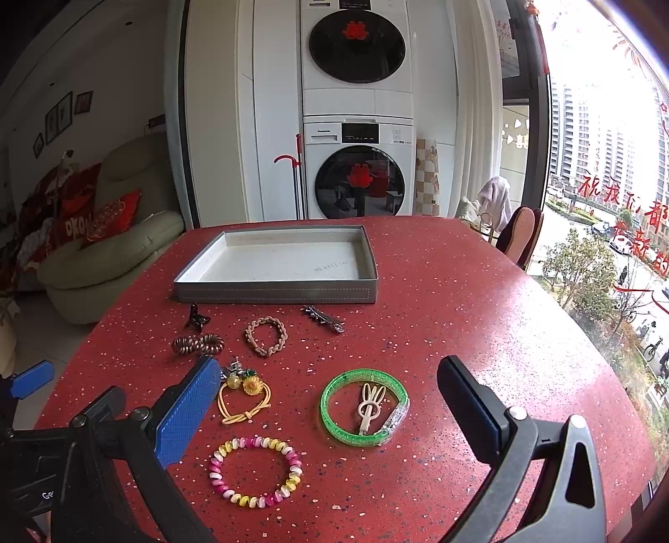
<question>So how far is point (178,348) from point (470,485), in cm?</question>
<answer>About 30.9 centimetres, straight-line.</answer>
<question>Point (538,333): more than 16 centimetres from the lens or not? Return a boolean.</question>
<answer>True</answer>
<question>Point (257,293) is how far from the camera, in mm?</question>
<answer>Point (257,293) sits about 329 millimetres away.</answer>
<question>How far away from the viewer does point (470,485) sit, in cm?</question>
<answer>Point (470,485) sits about 12.8 centimetres away.</answer>
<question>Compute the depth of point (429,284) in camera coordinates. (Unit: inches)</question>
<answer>Somewhere near 14.5 inches.</answer>
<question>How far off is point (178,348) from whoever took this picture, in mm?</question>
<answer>246 millimetres.</answer>
